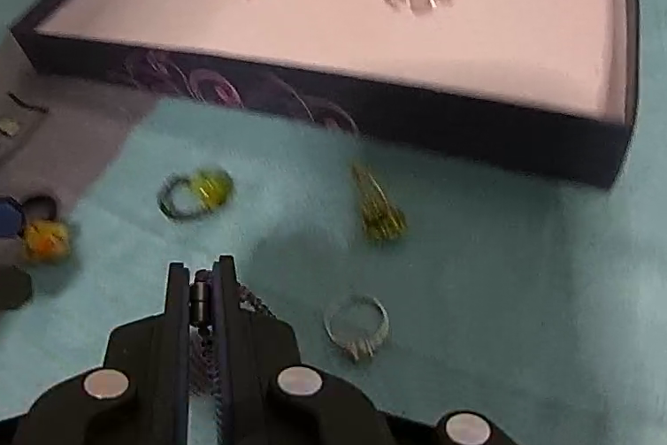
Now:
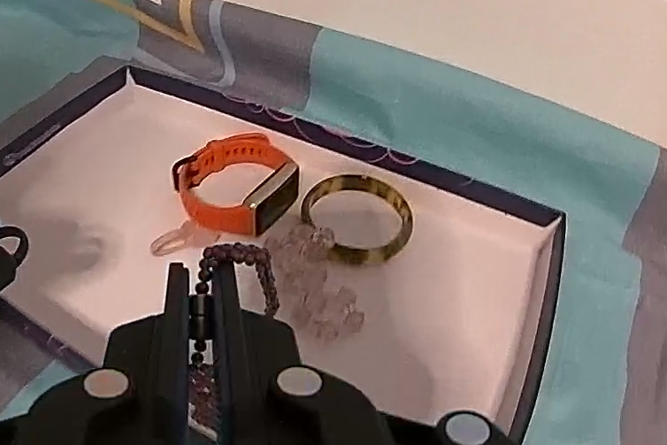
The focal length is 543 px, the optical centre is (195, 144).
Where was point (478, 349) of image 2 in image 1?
[573, 1]
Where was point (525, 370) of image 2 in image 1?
out of view
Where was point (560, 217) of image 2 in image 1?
out of view
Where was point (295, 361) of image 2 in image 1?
on the gripper
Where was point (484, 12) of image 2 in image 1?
out of view
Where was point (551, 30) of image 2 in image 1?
out of view
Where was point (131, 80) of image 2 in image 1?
out of view
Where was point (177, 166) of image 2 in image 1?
out of view
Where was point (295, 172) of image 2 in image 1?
out of view
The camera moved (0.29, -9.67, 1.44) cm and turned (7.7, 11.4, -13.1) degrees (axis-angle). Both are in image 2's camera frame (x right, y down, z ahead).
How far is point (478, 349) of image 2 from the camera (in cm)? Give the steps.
In image 1: (573, 1)
Lens distortion: too large to triangulate
Depth ≈ 21.7 cm
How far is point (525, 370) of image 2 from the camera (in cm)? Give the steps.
In image 1: out of view, so can't triangulate
Depth ≈ 19.0 cm
